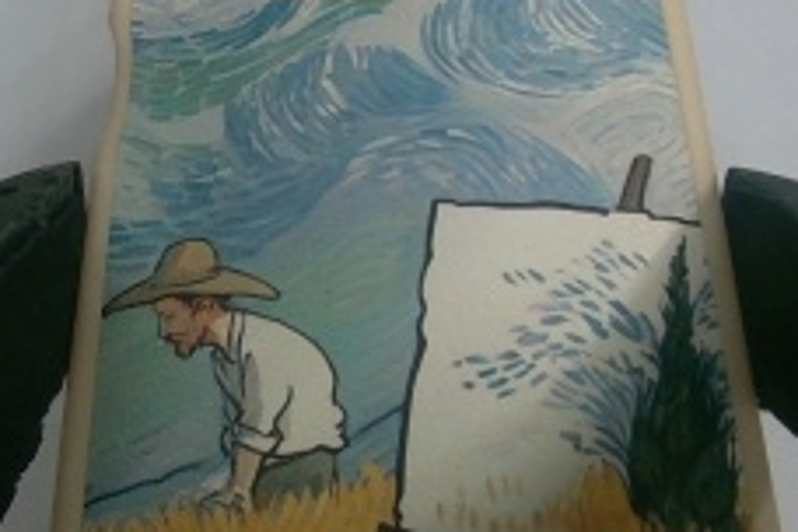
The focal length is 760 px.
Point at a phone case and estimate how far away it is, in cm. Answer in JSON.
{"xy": [411, 376], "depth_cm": 7.7}
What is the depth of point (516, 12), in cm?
9.3
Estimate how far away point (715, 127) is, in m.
0.171
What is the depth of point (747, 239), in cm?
8.2
